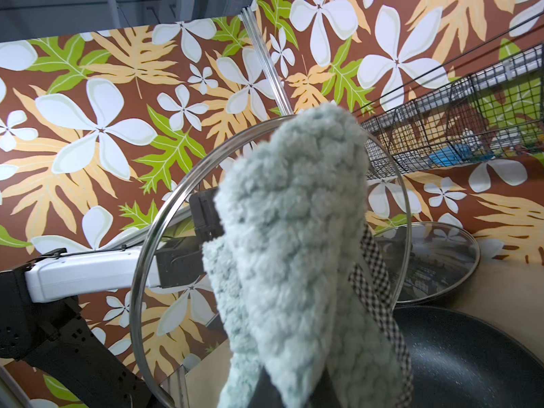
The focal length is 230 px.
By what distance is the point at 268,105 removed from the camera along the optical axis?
0.926 m

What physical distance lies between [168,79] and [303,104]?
1.510ft

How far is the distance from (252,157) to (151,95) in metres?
0.828

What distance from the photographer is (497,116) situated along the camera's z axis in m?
0.416

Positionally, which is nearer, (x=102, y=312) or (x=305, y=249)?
(x=305, y=249)

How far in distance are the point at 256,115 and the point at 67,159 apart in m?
0.582

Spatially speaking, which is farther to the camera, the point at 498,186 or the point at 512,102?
the point at 498,186

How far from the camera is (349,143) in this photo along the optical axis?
67 mm

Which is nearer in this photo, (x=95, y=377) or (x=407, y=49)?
(x=95, y=377)

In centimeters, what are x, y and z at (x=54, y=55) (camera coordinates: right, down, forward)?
(-56.4, -36.2, 64.7)

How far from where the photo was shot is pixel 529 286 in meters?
0.413

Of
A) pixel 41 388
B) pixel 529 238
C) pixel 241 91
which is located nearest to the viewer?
pixel 529 238

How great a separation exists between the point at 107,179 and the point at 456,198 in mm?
947

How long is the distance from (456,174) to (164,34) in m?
0.945

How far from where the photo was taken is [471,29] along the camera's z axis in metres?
0.393

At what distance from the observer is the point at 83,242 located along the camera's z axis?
65.7 centimetres

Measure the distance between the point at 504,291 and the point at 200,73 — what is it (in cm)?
100.5

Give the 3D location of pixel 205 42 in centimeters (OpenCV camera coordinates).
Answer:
(-23.0, -53.0, 82.5)

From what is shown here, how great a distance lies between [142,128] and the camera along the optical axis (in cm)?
72.9

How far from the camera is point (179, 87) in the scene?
779mm

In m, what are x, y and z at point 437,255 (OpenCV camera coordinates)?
(0.403, 0.116, 0.524)

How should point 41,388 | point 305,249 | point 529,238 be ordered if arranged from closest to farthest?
point 305,249
point 529,238
point 41,388

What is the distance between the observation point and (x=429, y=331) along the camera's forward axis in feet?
1.243
